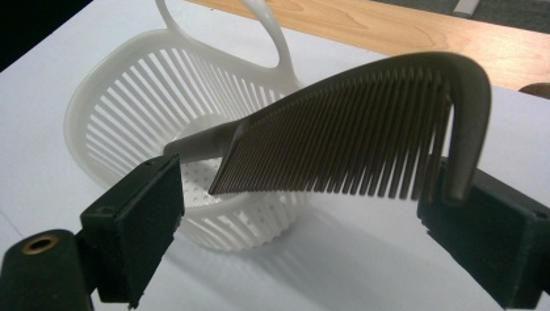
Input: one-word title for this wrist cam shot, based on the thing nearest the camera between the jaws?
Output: Comb
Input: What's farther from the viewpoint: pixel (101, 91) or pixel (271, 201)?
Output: pixel (101, 91)
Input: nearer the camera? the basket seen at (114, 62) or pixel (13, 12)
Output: basket seen at (114, 62)
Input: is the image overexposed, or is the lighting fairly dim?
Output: fairly dim, soft shadows
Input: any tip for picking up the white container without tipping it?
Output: lift it by the handle
